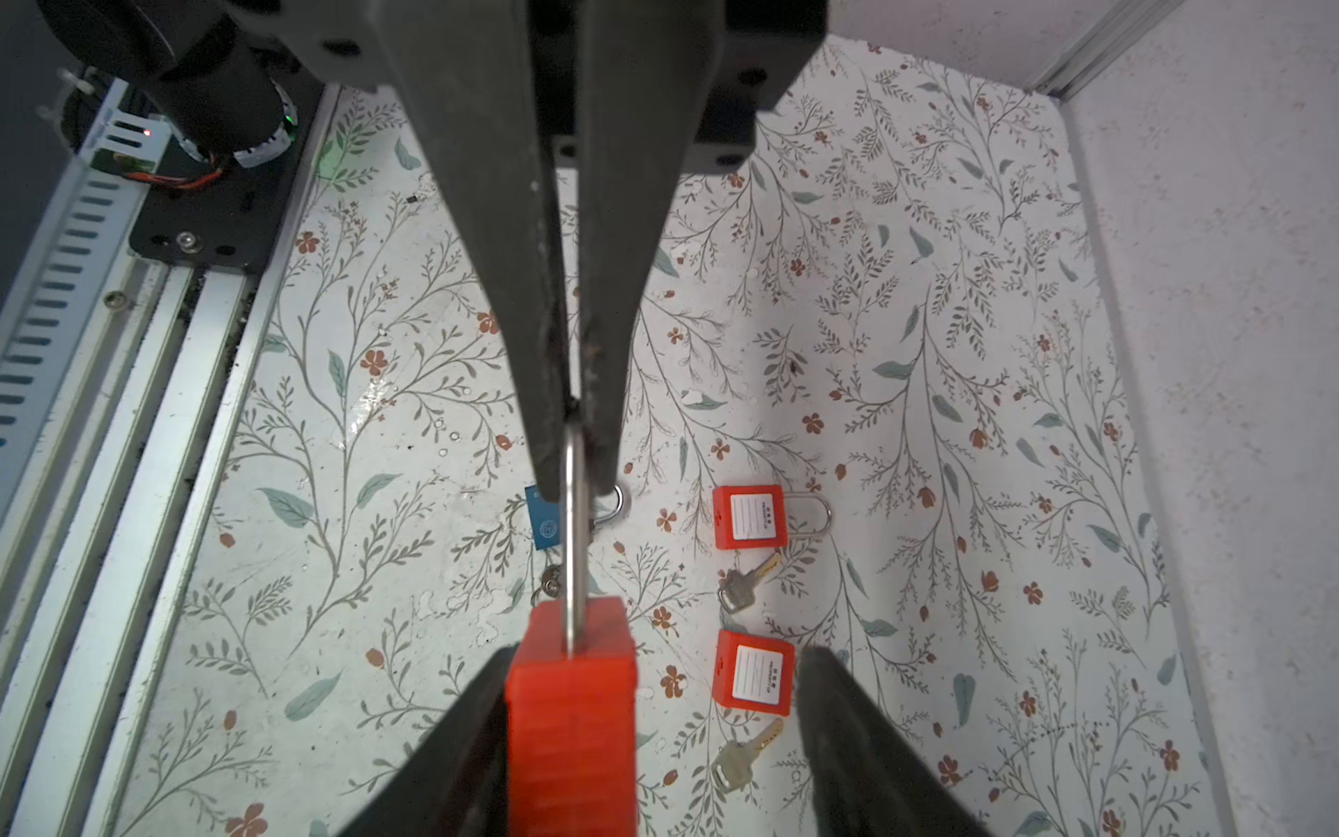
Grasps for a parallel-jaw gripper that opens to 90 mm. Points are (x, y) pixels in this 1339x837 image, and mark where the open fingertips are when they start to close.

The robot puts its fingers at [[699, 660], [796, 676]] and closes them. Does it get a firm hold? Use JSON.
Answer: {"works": true}

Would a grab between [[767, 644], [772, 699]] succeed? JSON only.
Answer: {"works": false, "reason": "too_narrow"}

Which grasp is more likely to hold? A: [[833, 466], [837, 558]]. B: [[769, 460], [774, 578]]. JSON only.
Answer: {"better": "B", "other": "slips"}

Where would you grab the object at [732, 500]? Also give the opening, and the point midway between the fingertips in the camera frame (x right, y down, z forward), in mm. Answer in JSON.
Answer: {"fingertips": [[768, 473], [776, 564]], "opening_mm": 59, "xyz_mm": [76, 74, 332]}

